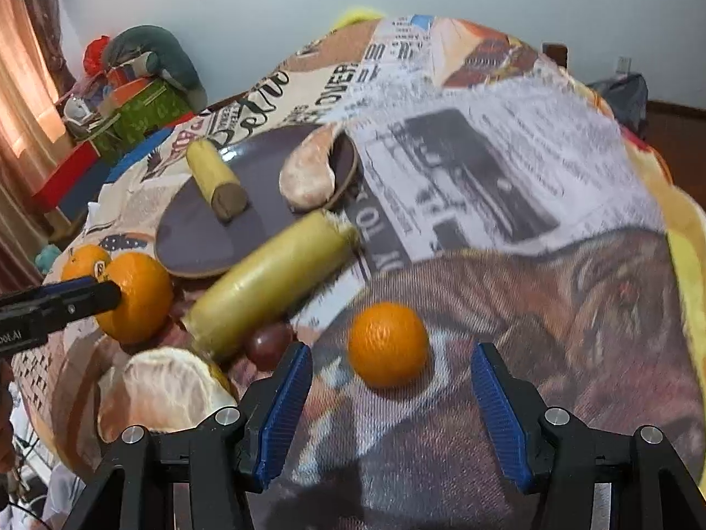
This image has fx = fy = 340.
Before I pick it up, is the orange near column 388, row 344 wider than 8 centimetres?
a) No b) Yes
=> a
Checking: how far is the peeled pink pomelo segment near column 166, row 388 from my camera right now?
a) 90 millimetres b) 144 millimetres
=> b
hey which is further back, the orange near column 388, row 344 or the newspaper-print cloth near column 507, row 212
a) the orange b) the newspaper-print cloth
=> b
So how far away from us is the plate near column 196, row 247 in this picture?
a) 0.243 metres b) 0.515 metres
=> a
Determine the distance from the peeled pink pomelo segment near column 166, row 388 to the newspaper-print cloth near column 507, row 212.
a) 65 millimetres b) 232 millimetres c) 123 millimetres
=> b
